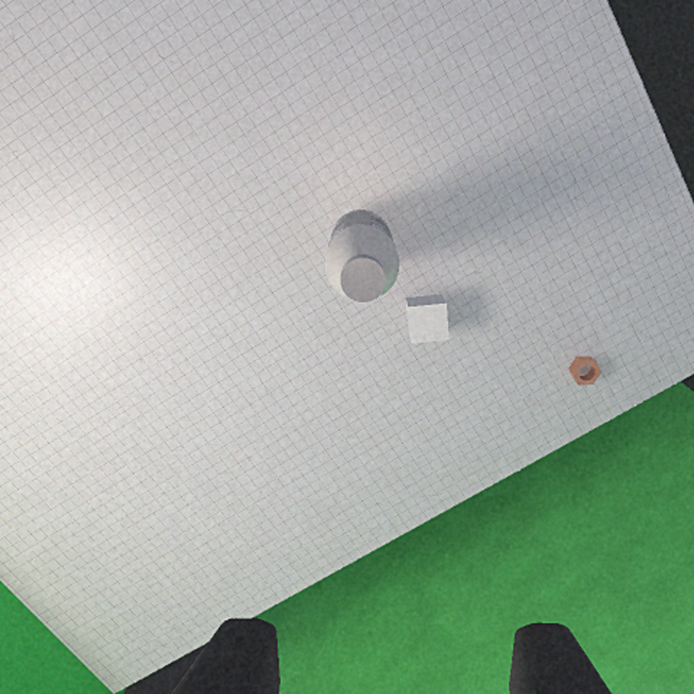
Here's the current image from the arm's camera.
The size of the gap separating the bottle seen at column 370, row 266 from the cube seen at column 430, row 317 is 4.1 centimetres.
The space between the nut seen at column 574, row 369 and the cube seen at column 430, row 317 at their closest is 13.4 centimetres.
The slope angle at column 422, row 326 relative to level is 0°.
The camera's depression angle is 72°.
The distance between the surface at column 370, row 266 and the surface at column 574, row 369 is 29.4 centimetres.
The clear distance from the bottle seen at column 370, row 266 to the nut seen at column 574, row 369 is 21.6 centimetres.
